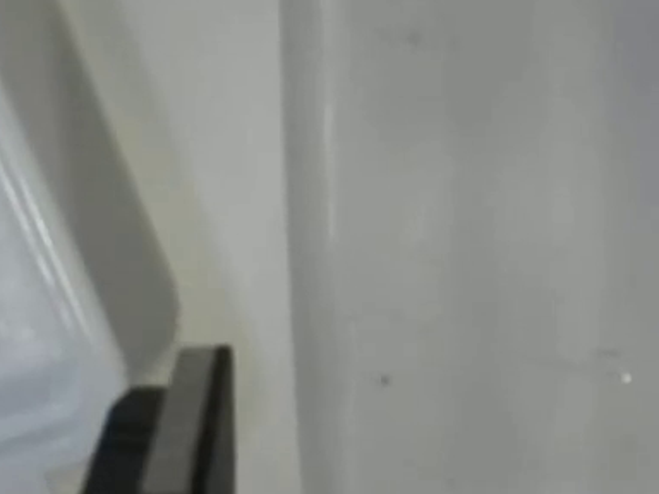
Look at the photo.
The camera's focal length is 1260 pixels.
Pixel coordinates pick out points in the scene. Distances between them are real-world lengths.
how far apart point [610, 112] and point [333, 422]
=> Approx. 7.6 cm
Distance, point [304, 371] to point [239, 280]?
=> Approx. 2.1 cm
More than 10 cm between the camera and point [308, 187]? Reply YES or NO.
=> YES
Could you check if point [239, 280] is closer to the camera than 50 cm? Reply YES or NO.
=> YES
How far does the camera sit from point [610, 112]?
=> Approx. 20.8 cm
what depth is point [507, 168] at
=> Approx. 21.3 cm
50 cm — is point [143, 337] closer than that to the camera? Reply YES or NO.
=> YES
Point [308, 187] from point [143, 337], distance?
=> Approx. 4.2 cm
